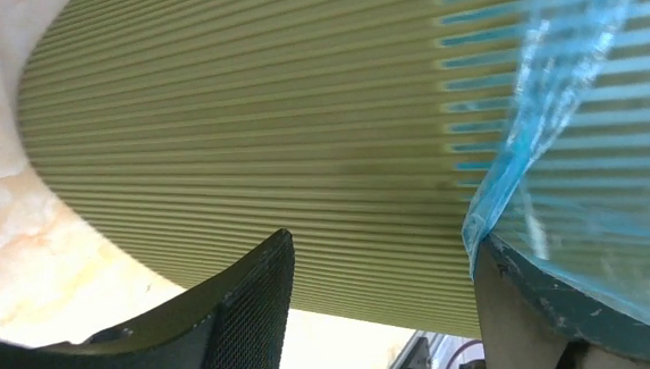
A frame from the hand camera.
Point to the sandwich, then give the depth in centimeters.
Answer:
I can't find the sandwich in this picture.
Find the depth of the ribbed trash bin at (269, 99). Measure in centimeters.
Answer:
15.9 cm.
